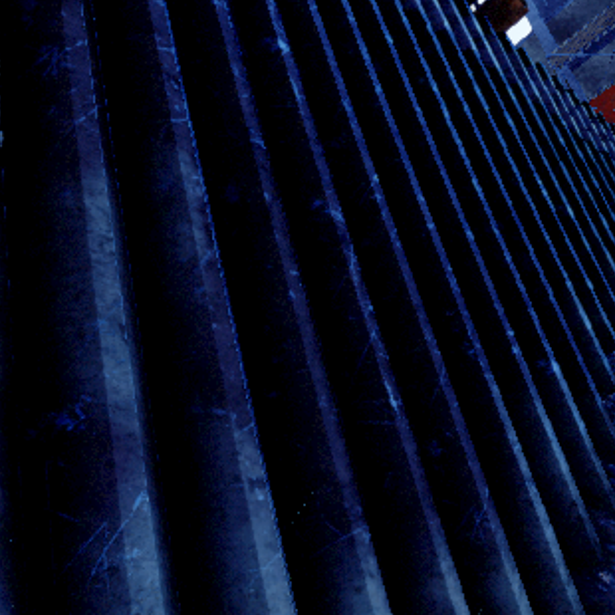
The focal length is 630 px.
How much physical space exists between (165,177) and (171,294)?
0.59 m

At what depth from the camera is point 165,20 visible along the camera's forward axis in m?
3.32

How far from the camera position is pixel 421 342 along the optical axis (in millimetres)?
3567

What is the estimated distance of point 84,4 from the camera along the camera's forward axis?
297 centimetres

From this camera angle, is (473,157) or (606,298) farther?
(606,298)

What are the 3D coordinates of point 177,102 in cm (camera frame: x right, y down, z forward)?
(-63, -96, 304)

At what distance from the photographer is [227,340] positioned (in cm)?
247

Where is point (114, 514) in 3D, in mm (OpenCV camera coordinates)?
(-577, 616, 1776)

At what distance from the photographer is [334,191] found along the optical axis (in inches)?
145

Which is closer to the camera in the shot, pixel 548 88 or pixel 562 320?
pixel 562 320

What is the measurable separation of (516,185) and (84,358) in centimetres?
509

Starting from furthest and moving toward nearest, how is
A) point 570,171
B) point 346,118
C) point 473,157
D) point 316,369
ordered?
point 570,171
point 473,157
point 346,118
point 316,369

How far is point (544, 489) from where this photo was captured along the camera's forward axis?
389cm

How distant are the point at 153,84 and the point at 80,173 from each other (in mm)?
878

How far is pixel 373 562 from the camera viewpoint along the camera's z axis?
2431 millimetres

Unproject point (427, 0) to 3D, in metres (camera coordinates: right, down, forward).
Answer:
(1.21, -3.24, 7.33)

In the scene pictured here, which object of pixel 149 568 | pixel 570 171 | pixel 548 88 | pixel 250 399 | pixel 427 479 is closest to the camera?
pixel 149 568

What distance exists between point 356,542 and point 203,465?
27.1 inches

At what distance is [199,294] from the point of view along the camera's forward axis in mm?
2513

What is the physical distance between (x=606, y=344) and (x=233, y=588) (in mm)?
4779

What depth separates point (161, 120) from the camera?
293cm

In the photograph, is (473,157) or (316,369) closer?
(316,369)

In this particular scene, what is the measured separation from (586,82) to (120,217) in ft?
146
